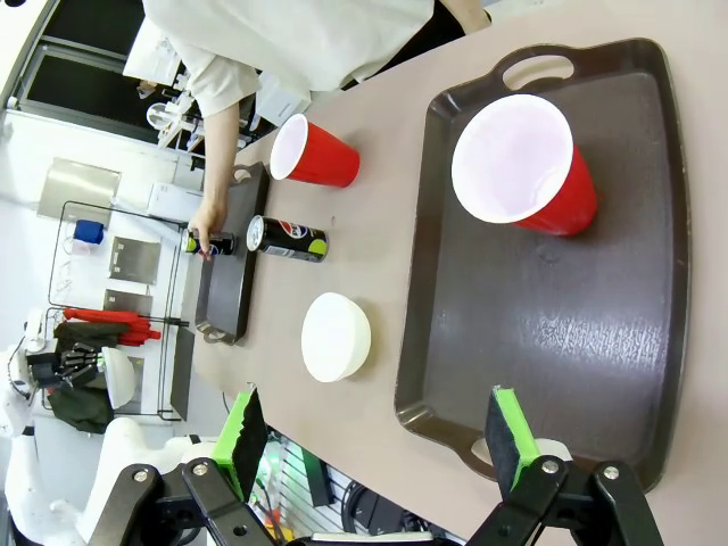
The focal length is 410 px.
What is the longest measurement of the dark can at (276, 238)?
about 123 mm

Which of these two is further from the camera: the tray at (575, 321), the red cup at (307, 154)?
the red cup

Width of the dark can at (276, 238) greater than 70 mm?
no

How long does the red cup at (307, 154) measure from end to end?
about 131 mm

